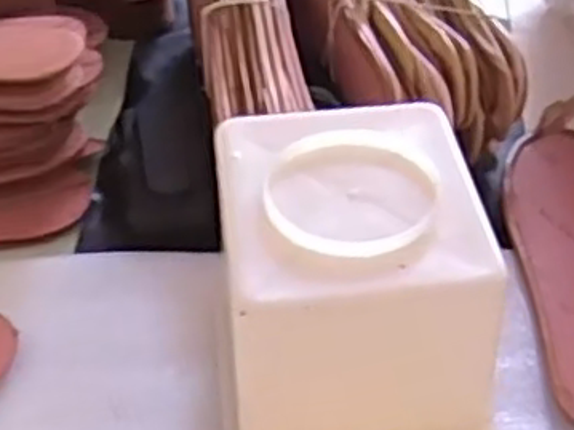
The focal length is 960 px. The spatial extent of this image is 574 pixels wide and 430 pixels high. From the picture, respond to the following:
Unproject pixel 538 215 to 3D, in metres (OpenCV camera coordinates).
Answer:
(0.137, 0.000, 0.516)

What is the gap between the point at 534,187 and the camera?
1.758ft

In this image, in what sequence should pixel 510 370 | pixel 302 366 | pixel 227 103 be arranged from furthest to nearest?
pixel 227 103 > pixel 510 370 > pixel 302 366

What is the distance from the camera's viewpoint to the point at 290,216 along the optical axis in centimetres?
35.5

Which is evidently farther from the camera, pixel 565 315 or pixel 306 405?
pixel 565 315

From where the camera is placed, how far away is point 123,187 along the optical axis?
53.3 centimetres

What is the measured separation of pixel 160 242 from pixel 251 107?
0.276 feet

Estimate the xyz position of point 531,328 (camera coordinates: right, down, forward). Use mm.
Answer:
(118, 55, 458)

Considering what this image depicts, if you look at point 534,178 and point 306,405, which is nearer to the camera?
point 306,405

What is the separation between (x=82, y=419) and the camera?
1.407 ft

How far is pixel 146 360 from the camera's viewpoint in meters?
0.447

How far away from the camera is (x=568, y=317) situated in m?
0.456

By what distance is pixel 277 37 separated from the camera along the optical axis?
55.1cm

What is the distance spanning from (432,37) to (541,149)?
10.1cm

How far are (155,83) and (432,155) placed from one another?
0.278 meters

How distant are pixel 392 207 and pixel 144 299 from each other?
160 mm

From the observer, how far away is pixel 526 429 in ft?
1.373

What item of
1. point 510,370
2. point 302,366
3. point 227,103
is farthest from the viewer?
point 227,103

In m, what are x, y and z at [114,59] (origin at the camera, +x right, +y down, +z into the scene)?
(-0.111, -0.101, 0.639)

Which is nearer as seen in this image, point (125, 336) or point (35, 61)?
point (125, 336)

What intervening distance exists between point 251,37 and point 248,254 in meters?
0.232

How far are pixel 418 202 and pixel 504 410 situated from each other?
0.122 metres

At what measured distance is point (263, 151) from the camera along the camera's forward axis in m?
0.384
